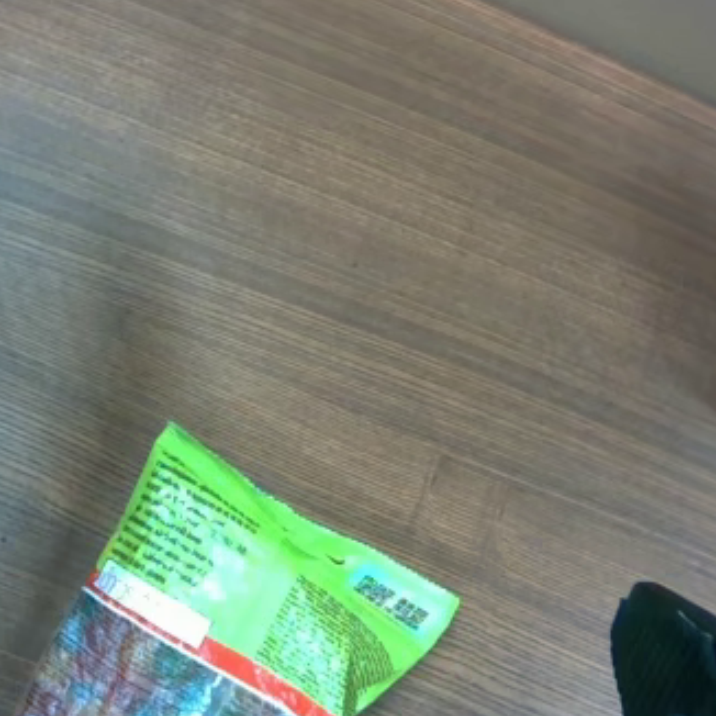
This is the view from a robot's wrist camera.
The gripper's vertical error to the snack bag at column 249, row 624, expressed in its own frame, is 132 mm down.
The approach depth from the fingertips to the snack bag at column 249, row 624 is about 130 mm.
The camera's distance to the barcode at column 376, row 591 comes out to 289 mm.
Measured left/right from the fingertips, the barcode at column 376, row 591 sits 47 mm right.
